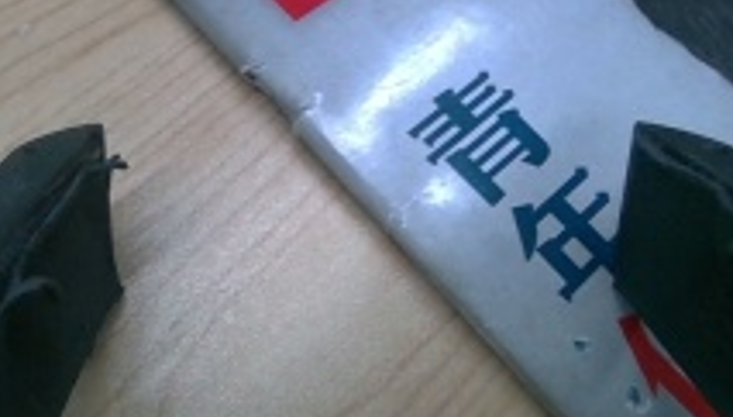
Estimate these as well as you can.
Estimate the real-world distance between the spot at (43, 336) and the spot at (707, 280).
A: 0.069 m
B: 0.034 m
A
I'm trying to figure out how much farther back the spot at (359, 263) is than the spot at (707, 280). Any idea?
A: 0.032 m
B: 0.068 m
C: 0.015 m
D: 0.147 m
A
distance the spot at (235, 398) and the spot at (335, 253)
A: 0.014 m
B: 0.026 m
B
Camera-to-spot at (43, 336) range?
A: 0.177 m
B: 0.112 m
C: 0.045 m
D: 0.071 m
D
